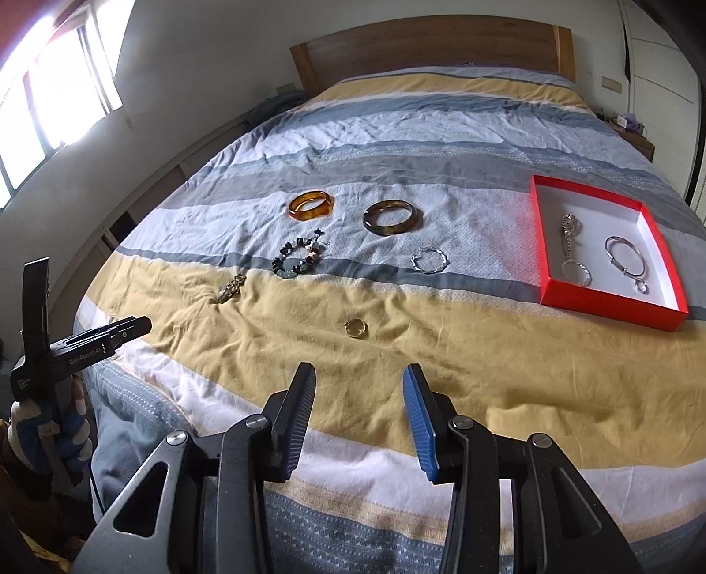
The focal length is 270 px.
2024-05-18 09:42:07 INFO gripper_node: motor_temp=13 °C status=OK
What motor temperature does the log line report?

The log line reports a motor temperature of 13 °C.

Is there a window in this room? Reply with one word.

Yes

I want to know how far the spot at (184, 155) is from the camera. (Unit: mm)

1273 millimetres

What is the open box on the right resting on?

The open box is resting on the bed.

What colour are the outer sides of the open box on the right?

The outer sides of the box are red.

